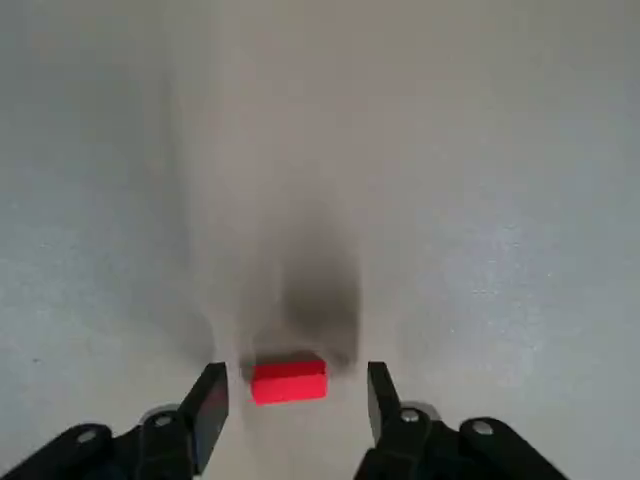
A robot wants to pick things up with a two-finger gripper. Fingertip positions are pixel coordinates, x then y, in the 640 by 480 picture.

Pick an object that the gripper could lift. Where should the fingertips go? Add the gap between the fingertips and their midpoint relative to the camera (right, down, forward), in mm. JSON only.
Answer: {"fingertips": [[288, 344], [296, 417]], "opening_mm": 34, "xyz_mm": [-12, 59, 164]}

